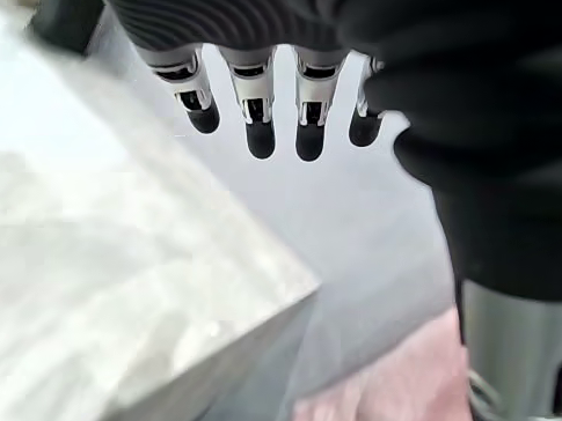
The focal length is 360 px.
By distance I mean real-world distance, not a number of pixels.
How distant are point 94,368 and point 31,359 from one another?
0.018 m

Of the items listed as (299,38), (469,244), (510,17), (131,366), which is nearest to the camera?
(510,17)

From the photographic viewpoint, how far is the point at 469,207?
62 millimetres

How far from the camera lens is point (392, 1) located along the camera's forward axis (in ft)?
0.180

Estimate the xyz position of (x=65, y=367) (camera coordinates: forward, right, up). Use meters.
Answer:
(0.110, -0.064, -0.047)

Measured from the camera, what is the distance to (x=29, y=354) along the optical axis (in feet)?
0.348

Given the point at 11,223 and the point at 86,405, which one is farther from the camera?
the point at 11,223

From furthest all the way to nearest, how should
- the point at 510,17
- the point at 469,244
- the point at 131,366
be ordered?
1. the point at 131,366
2. the point at 469,244
3. the point at 510,17

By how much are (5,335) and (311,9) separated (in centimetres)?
11.8

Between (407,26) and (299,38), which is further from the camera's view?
(299,38)

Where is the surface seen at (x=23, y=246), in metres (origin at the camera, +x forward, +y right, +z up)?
(0.137, -0.095, -0.014)

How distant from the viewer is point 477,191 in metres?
0.059

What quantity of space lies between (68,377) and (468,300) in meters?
0.111

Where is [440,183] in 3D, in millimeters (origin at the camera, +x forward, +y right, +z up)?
(66, 29, 5)

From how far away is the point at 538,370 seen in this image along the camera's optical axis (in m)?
0.069

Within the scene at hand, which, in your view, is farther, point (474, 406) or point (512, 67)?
point (474, 406)

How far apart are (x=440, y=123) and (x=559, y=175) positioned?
1.9 centimetres

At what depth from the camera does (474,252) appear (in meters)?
0.067

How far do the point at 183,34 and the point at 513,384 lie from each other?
112mm

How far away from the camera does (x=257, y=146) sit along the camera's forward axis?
19.1 cm

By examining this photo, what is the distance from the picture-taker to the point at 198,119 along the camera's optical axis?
0.163 metres

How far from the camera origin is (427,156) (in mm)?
66

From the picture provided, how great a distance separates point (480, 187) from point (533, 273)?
0.018m
